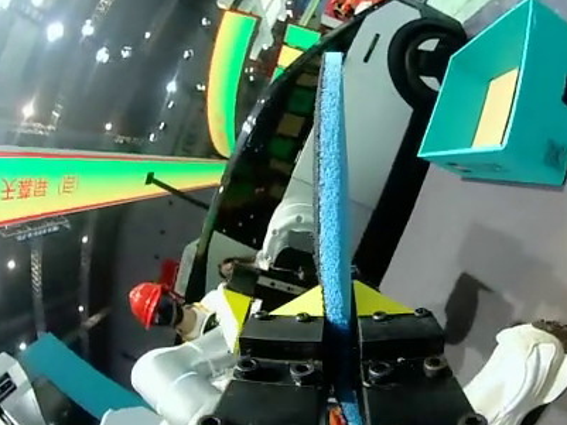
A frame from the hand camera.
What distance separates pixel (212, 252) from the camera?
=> About 299 centimetres
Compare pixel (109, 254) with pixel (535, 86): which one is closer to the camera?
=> Pixel (535, 86)
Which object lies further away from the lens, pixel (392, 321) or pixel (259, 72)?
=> Pixel (259, 72)
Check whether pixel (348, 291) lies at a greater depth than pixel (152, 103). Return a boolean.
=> False
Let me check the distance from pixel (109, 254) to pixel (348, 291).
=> About 824 centimetres
